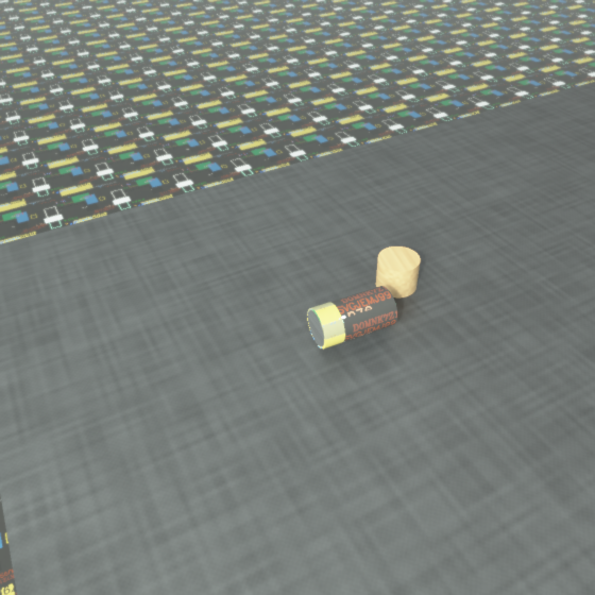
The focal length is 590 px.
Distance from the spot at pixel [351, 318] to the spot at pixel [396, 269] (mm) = 56
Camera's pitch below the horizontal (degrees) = 41
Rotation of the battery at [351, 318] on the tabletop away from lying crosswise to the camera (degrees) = 24
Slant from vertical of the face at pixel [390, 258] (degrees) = 90
